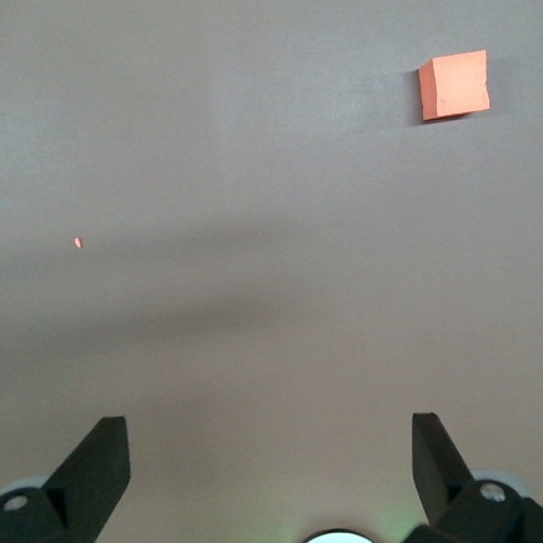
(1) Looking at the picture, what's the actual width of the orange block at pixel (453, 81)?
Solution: 2.9in
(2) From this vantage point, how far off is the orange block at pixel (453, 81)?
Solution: 20.9in
